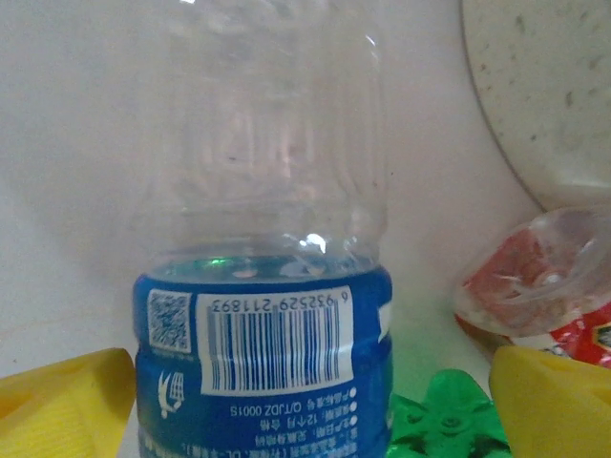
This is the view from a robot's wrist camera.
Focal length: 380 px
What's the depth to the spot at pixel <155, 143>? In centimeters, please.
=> 12.3 centimeters.
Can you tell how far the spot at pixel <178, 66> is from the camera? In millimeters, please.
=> 125 millimeters.
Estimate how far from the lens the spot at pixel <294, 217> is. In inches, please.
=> 5.2 inches.
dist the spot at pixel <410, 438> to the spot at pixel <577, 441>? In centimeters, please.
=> 5.3 centimeters.
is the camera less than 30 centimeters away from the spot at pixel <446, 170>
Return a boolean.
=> True
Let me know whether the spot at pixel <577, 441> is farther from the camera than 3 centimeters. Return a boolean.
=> True
